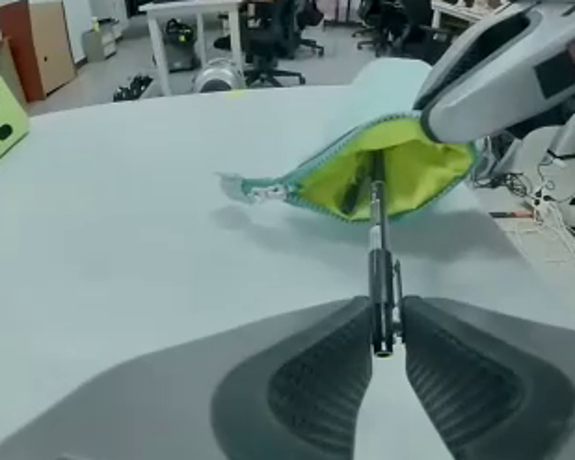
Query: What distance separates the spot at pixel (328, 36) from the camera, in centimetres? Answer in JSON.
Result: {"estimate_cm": 336.5}
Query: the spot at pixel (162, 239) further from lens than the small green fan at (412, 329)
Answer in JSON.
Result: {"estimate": null}
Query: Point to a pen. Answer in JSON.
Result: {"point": [380, 248]}
